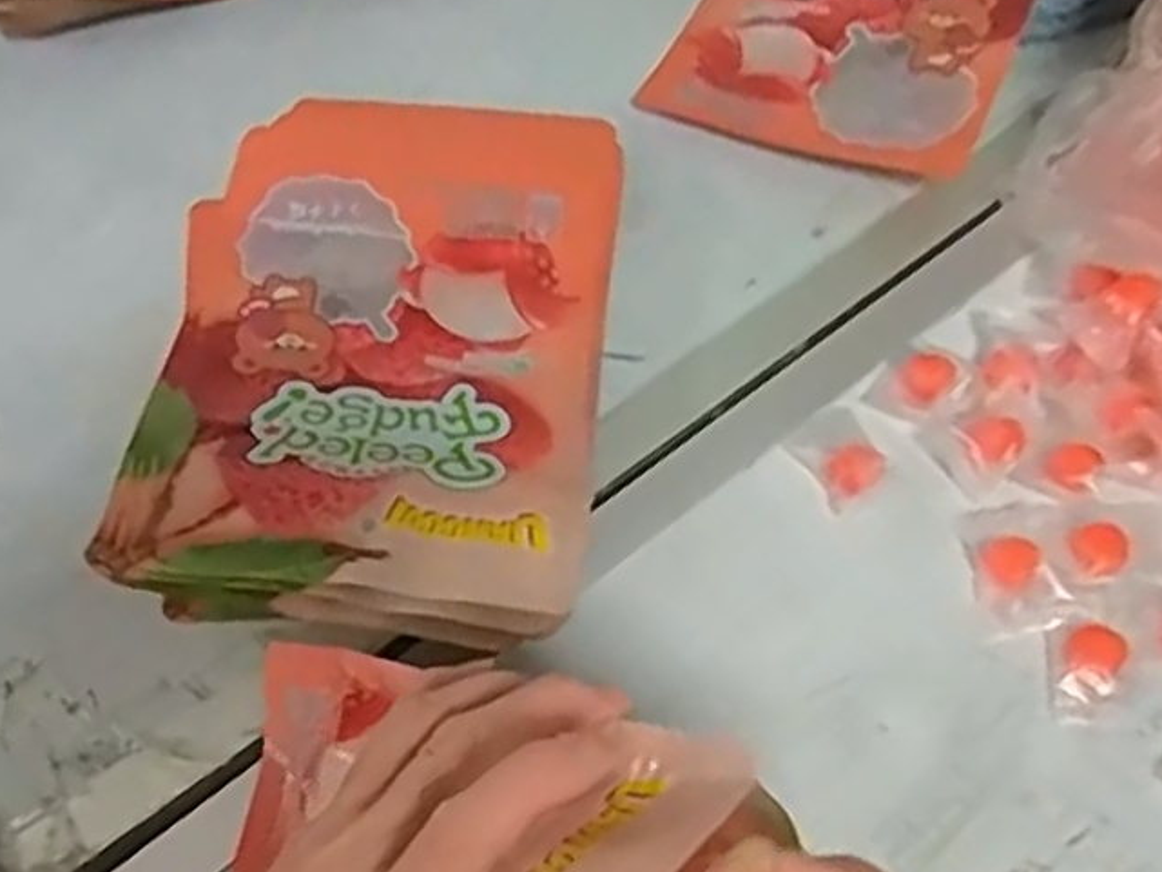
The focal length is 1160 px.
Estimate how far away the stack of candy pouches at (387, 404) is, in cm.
47.4
